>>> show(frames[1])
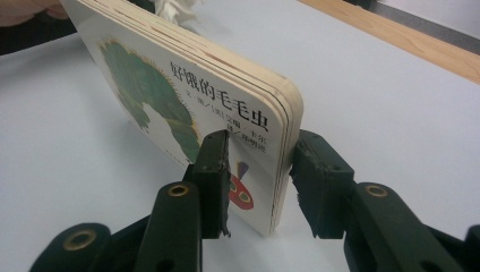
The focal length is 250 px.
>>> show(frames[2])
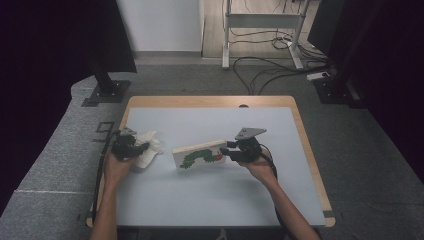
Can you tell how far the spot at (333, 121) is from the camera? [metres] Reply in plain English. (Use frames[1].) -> I'd say 0.235 metres.
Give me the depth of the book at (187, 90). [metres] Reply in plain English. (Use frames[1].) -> The depth is 0.096 metres.
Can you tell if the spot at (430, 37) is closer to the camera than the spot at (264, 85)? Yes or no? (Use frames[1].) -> no
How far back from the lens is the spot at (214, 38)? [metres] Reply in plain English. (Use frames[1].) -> 0.345 metres, roughly.
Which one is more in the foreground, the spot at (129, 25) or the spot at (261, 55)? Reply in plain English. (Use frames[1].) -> That's the spot at (129, 25).
